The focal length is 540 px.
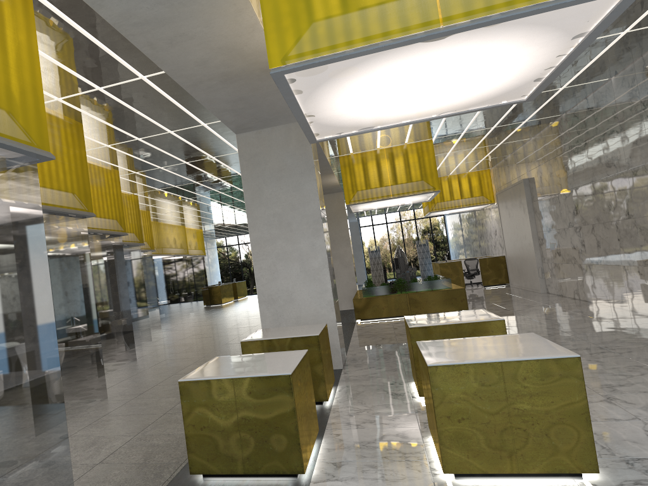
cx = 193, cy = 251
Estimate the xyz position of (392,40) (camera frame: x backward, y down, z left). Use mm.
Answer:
(-4850, -1889, -1802)

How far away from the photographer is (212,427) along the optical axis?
5.97 meters

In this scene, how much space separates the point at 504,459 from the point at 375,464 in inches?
52.2

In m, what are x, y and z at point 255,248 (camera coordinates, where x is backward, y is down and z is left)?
(-11.98, -0.06, -1.40)

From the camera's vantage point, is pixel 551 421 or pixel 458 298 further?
pixel 458 298

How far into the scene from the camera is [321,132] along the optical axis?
788cm

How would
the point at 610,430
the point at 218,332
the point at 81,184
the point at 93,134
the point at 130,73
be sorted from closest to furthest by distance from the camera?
the point at 610,430 < the point at 130,73 < the point at 81,184 < the point at 93,134 < the point at 218,332

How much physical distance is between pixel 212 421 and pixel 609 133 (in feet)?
46.3

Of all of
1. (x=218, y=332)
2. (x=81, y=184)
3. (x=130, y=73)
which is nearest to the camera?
(x=130, y=73)

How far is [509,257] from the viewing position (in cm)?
2537

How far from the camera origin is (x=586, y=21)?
494 centimetres

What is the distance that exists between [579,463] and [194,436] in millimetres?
3659

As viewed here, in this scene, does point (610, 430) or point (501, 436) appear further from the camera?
point (610, 430)

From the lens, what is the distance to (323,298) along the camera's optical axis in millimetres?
11511

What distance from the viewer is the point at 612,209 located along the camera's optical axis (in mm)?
14389

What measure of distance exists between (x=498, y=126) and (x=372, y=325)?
7559 millimetres

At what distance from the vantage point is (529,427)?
196 inches

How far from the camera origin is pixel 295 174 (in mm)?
11723

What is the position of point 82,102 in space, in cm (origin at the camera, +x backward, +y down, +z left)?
(-1042, -286, 212)

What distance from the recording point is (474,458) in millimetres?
5136

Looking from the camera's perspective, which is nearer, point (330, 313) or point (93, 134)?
point (330, 313)

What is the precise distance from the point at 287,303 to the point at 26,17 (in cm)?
780

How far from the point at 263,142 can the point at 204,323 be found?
16330 millimetres
